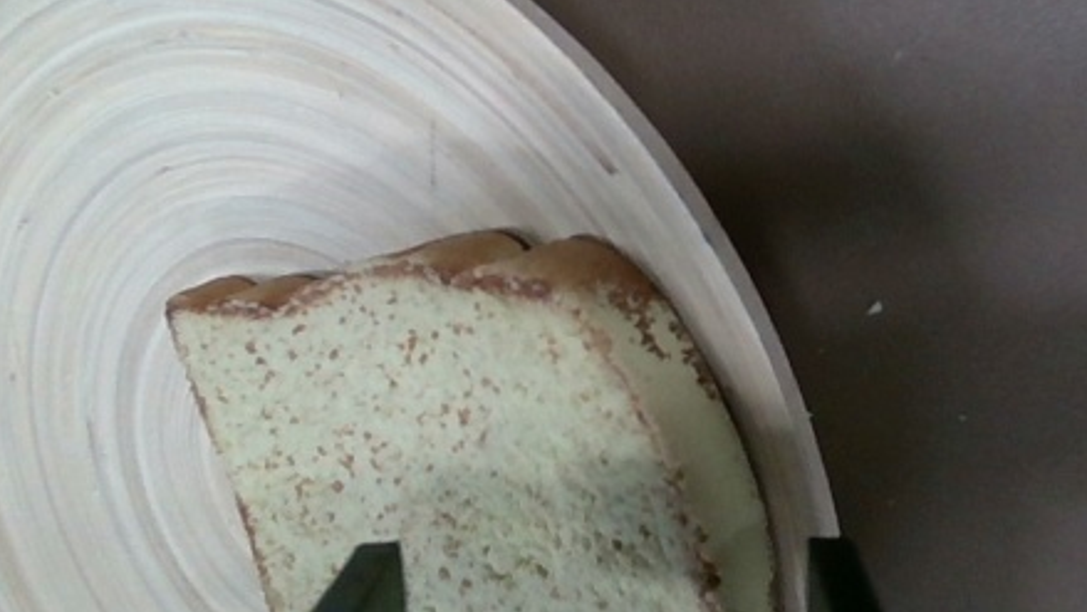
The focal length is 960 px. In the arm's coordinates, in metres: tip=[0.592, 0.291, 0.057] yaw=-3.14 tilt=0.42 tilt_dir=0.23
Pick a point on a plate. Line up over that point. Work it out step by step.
Plate: at (157, 78)
Going straight down, the gripper lands at: (633, 543)
Offset right in the image ≈ -0.128 m
Offset up in the image ≈ 0.082 m
Image right, in the arm's axes = (cos(yaw), sin(yaw)) = (cos(-3.14), sin(-3.14)) = (-1.000, -0.002)
Image up, in the arm's axes = (-sin(yaw), cos(yaw)) = (0.002, -1.000)
Move = offset right × image right + offset up × image up = -0.128 × (-1.000, -0.002) + 0.082 × (0.002, -1.000) = (0.128, -0.082) m
Target = tip + move = (0.592, 0.291) + (0.128, -0.082) = (0.720, 0.209) m
Length of the move = √(0.128² + (-0.082)²) = 0.152 m
Lined up before moving (within 0.02 m)? 0.152 ≥ 0.02, so no
